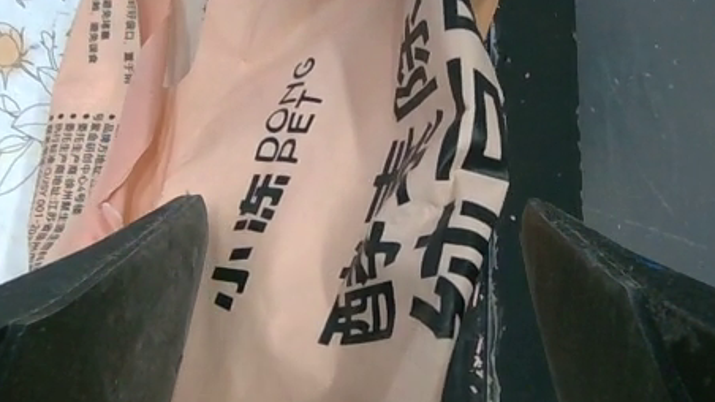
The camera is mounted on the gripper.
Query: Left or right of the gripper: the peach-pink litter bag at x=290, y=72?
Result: Left.
